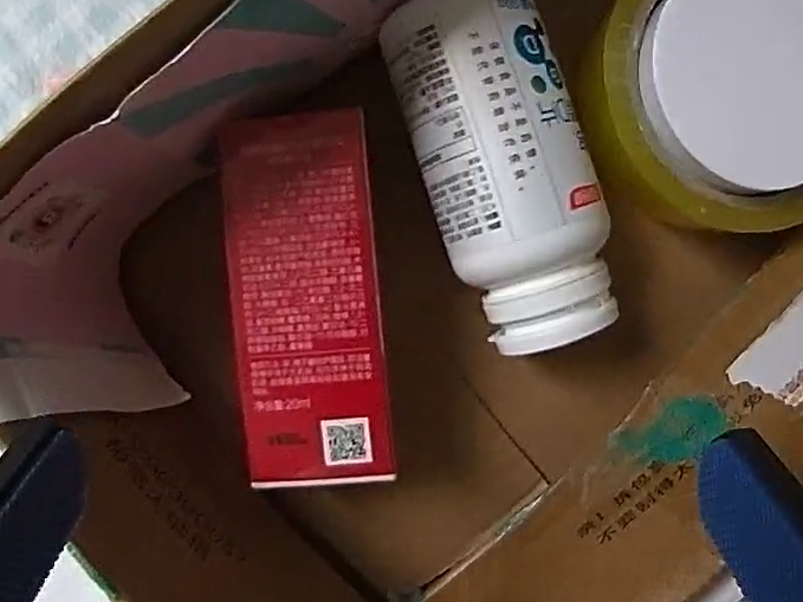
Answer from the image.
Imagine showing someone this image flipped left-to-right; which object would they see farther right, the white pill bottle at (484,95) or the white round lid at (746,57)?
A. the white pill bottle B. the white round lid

A.

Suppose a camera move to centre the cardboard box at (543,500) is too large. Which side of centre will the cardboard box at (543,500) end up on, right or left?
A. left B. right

A.

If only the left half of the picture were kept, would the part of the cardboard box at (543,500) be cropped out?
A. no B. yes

B.

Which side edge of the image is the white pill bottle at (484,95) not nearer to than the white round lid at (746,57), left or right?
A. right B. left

A.

